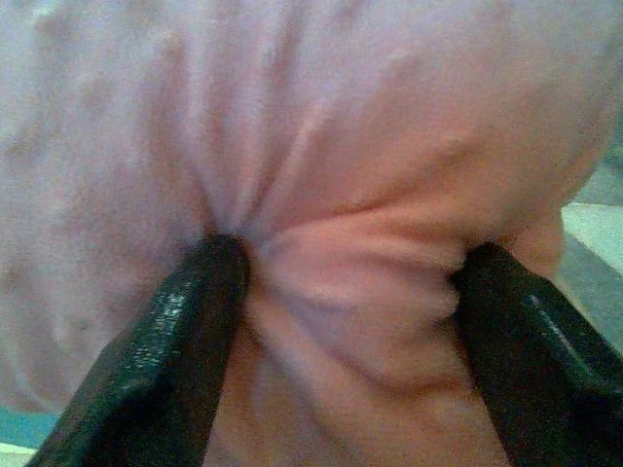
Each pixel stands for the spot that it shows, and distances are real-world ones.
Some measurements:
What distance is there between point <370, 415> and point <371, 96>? approximately 6.6 centimetres
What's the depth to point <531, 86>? approximately 7.9 centimetres
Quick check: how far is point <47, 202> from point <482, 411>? approximately 10.5 centimetres
